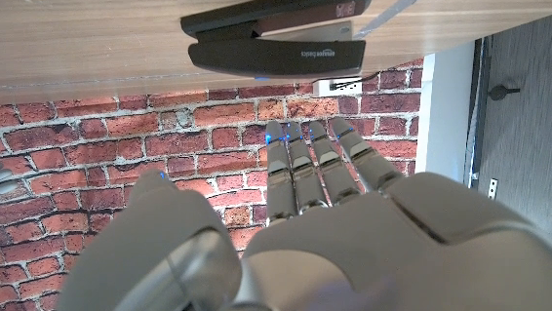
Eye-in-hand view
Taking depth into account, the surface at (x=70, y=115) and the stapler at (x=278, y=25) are 32.4 inches apart.
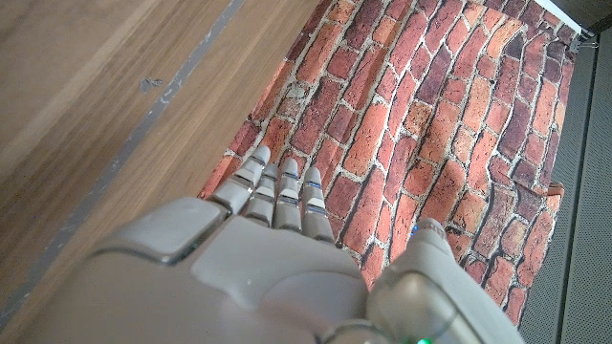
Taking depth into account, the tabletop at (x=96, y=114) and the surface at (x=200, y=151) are 7.9 inches apart.
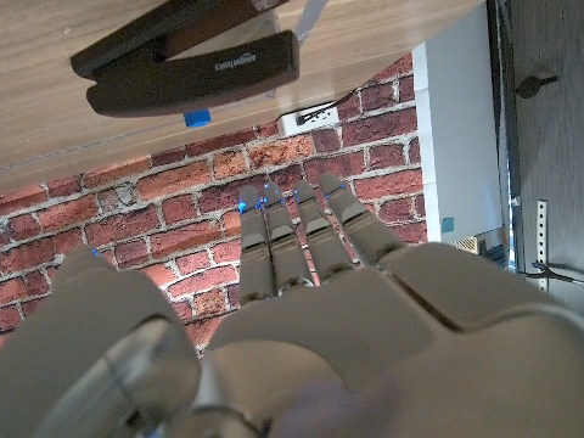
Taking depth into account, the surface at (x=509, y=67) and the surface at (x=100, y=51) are 78.9 inches apart.
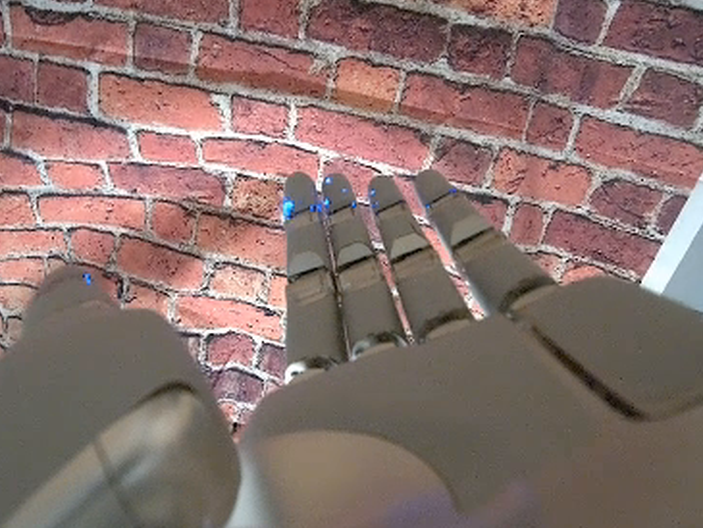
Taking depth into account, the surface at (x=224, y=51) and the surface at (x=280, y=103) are 3.9 inches apart.
